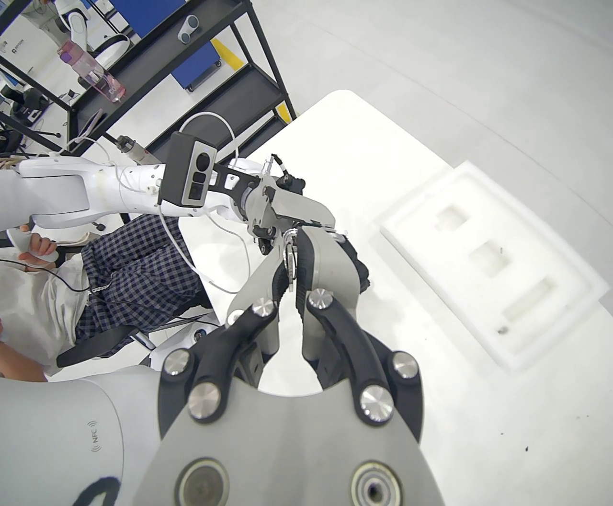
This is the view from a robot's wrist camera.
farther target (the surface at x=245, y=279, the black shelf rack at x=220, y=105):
the black shelf rack at x=220, y=105
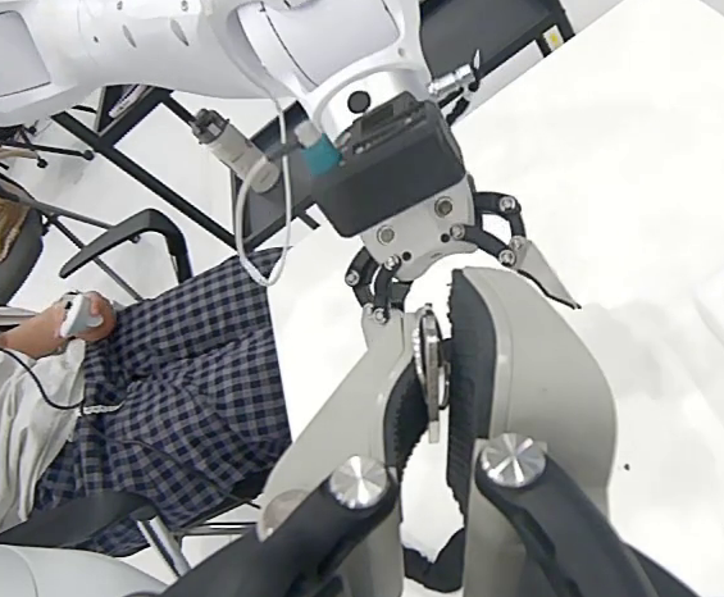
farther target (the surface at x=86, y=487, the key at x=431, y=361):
the surface at x=86, y=487
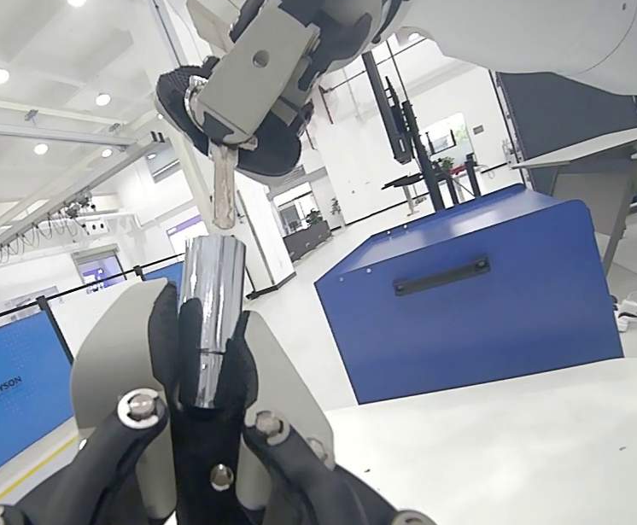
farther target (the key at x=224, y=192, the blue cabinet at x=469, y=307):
the blue cabinet
